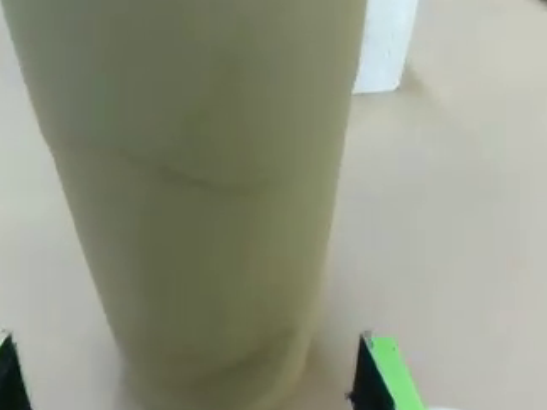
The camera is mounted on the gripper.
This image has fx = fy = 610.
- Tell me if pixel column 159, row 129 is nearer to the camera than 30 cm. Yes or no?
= Yes.
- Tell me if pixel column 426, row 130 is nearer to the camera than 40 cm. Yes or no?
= Yes.
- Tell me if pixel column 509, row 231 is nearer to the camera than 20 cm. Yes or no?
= No.
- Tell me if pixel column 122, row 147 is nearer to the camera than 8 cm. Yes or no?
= No.
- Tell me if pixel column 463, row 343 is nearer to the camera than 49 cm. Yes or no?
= Yes.
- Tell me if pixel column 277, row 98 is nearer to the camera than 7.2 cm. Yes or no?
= No.
